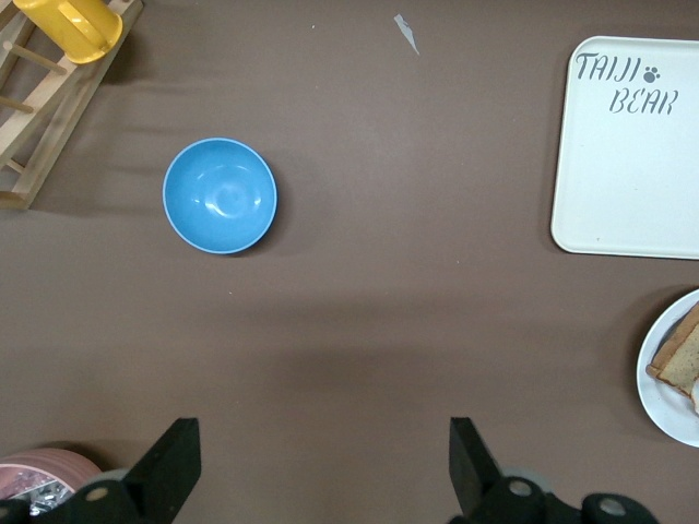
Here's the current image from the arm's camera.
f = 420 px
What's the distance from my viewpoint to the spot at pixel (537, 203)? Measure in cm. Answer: 53.8 centimetres
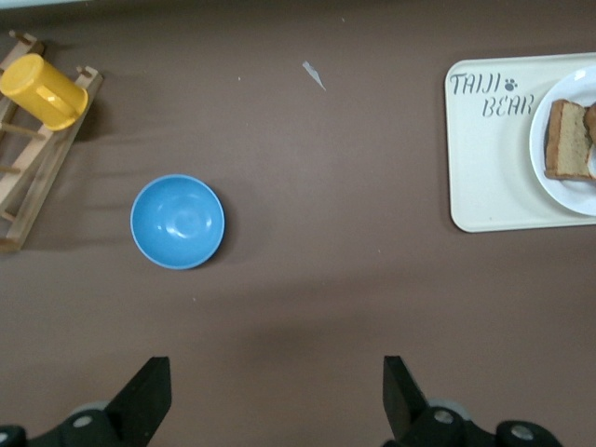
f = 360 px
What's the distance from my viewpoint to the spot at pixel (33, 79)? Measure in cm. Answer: 44.4 centimetres
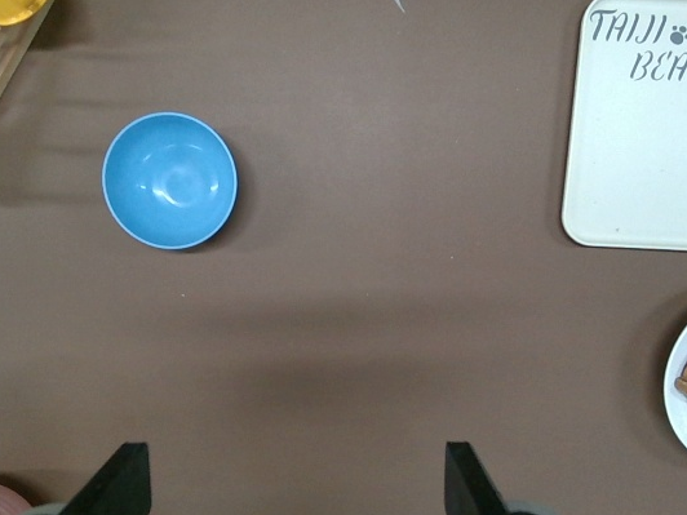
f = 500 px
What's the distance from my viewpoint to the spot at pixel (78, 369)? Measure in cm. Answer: 55.3 centimetres
